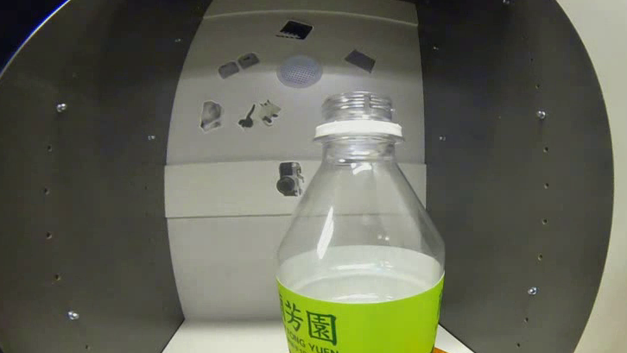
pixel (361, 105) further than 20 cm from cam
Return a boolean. false
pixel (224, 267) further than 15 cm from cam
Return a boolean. true
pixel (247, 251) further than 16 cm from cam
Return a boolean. true
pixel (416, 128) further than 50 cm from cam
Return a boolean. false
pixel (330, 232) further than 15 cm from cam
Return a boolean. false
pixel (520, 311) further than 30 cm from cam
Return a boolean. false
